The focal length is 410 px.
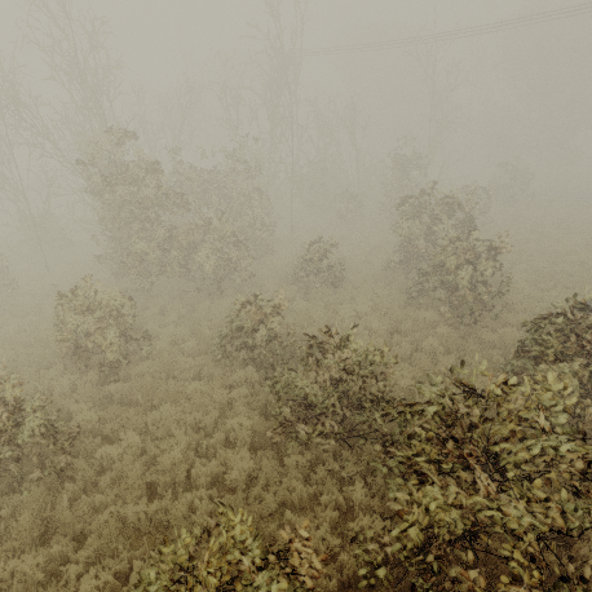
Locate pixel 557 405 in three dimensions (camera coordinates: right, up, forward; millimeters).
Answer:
(2827, -1207, 4747)

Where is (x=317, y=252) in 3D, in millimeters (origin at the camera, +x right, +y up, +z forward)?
(764, 1675, 16617)

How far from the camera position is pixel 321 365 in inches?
303

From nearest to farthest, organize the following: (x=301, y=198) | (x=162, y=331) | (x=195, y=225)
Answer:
(x=162, y=331), (x=195, y=225), (x=301, y=198)

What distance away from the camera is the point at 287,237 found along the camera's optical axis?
23519 mm

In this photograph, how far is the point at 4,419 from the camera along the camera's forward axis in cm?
643

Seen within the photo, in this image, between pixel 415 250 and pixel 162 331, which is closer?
pixel 162 331

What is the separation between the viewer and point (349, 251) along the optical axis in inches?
823

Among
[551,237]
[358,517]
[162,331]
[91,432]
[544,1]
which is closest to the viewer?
[358,517]

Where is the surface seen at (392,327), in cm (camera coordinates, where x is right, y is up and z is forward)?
(296, -103, 1329)

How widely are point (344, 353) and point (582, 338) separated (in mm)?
3943

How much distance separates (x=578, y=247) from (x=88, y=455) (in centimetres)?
2206

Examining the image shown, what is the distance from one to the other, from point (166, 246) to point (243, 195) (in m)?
6.05

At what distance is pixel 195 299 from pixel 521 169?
86.1 ft

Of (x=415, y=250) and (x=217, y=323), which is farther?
(x=415, y=250)

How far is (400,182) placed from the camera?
1010 inches

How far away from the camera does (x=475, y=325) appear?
12.7 metres

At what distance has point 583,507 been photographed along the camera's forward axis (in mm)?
4836

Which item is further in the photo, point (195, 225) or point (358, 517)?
point (195, 225)

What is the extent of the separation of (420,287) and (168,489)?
11502 millimetres

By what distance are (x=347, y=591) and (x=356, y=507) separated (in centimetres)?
128
